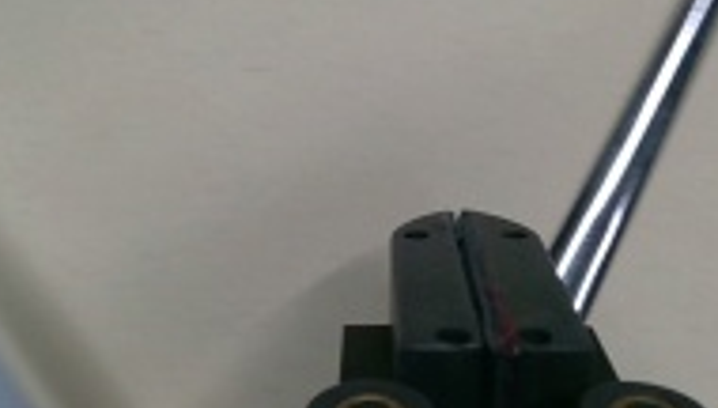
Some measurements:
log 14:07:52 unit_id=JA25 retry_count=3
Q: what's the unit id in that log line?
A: JA25
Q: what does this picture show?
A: a black two-fingered gripper is over a plain pale surface, with a shiny metal rod-like object next to it.
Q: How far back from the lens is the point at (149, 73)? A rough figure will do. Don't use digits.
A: thirteen centimetres
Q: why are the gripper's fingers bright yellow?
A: they aren't, they're black.
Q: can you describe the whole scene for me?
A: a black gripper with its two fingers close together comes in from the bottom of the view, over a plain greyish-beige surface. a shiny silver rod or handle slants from beside the gripper up to the top right corner. there's a soft shadow on the surface and a bit of blue in the bottom left corner.
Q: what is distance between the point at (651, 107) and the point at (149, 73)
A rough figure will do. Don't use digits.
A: eight centimetres
